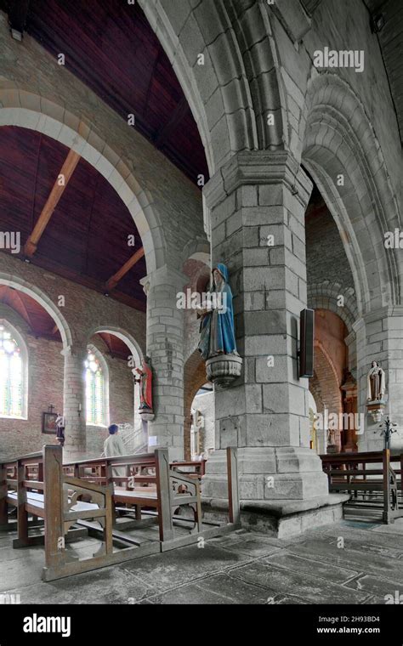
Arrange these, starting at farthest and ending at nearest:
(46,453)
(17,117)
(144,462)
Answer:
(17,117), (144,462), (46,453)

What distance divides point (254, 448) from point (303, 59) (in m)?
4.69

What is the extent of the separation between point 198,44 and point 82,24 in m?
3.69

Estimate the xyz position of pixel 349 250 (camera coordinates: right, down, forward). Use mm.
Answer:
(2967, -1454, 8523)

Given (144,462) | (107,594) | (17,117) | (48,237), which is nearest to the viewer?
(107,594)

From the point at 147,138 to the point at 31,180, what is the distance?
3.09 metres

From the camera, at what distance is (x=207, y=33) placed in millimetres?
4668

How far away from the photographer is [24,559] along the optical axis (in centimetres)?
286

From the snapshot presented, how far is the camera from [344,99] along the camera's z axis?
6.79m

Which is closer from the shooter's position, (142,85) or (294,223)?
(294,223)

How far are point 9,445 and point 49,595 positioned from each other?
13936 mm

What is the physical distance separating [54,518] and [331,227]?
35.3 ft

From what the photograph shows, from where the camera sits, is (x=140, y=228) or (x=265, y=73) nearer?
(x=265, y=73)

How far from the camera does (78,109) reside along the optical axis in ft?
25.6

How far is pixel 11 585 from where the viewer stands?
228cm

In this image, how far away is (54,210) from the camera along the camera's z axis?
1122cm

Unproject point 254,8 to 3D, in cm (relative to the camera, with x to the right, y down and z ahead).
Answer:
(57, -335, 454)

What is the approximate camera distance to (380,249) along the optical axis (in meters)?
8.34

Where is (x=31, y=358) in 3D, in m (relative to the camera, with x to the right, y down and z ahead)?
(-6.39, 1.32, 15.98)

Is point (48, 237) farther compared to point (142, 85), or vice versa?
point (48, 237)

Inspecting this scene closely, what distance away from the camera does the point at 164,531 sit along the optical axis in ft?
9.77

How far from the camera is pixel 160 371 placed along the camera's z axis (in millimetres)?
8297

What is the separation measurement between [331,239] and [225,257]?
7827 millimetres
